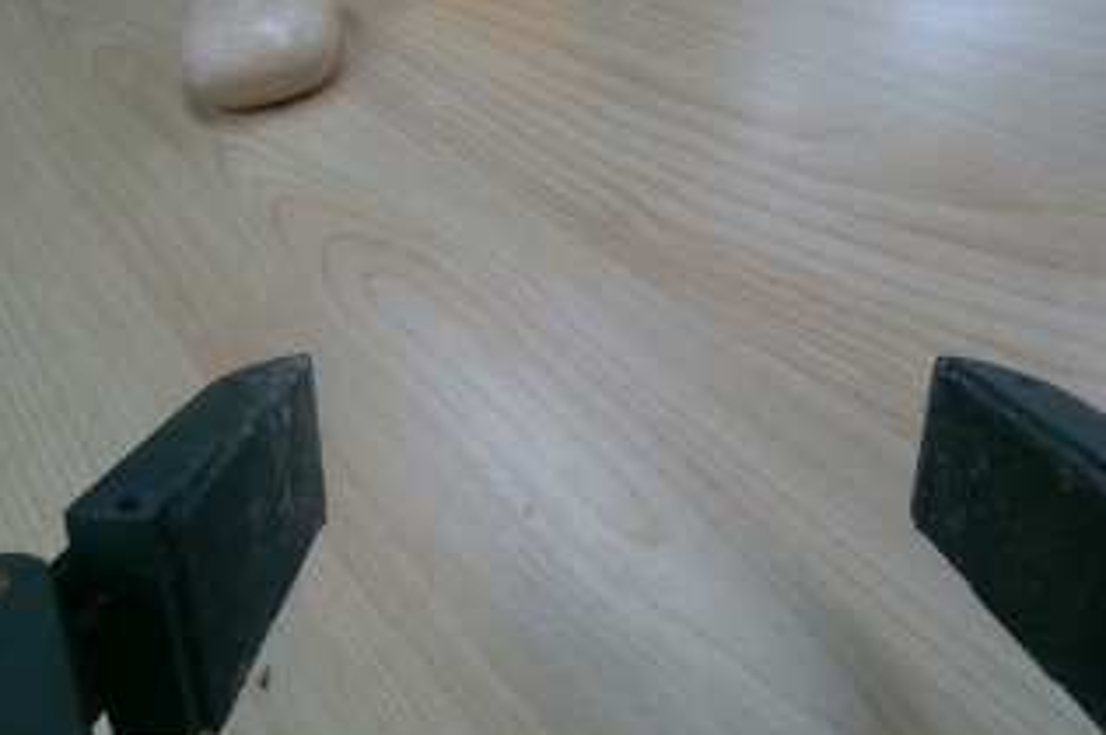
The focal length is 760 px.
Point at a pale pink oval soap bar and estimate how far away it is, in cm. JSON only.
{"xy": [257, 47], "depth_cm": 25.1}
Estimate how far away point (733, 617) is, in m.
0.12
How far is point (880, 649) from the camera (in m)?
0.12
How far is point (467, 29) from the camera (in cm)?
29.1
